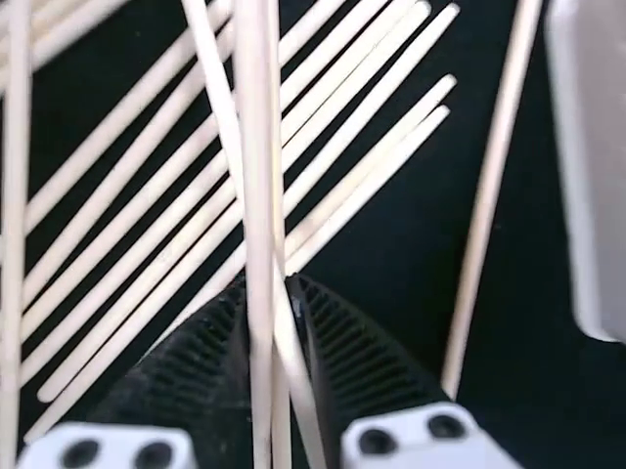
Checking: how far is point 435,223 from my camera right now (cm)? Answer: 16.2 cm
point 563,418 further than 40 cm from cam
(Y/N) Answer: N
Find the distance between point 382,400 and the camera. I need it in cm. Answer: 8.7 cm
Is point 192,265 at less than 7 cm from the camera? (Y/N) Answer: N
Is point 380,236 at less than 7 cm from the camera? (Y/N) Answer: N
